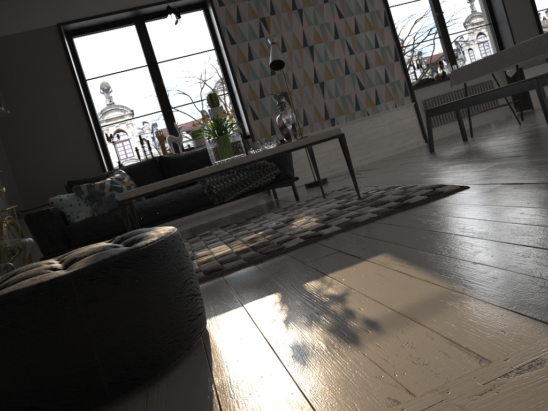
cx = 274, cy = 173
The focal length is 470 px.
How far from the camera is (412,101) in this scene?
6.46 m

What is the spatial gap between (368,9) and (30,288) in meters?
6.11

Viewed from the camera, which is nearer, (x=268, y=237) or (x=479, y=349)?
(x=479, y=349)

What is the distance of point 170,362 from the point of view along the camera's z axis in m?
1.21

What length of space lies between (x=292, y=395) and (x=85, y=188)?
11.8ft

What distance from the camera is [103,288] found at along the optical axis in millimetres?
1123

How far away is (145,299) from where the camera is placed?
3.88ft

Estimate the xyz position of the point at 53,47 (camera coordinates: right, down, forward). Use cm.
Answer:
(-253, -144, 543)

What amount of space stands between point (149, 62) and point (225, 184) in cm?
257

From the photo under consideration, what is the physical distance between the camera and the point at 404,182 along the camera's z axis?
340 cm

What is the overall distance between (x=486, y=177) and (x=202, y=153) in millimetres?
2794

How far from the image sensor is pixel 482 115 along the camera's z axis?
703 centimetres

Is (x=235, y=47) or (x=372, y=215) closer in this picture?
(x=372, y=215)

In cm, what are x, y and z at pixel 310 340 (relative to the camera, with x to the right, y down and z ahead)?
(9, 41, 116)

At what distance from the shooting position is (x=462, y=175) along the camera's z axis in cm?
295

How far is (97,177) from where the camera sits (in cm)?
450

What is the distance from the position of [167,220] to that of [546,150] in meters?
2.85

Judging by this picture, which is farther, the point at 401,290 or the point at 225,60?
the point at 225,60

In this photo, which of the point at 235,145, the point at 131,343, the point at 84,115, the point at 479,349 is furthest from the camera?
the point at 84,115

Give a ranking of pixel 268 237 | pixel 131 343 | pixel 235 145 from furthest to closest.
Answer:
pixel 235 145 → pixel 268 237 → pixel 131 343

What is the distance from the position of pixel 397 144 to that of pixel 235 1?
111 inches

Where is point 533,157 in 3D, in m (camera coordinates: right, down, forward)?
(1.55, -0.09, 2.83)

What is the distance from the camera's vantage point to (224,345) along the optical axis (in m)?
1.30
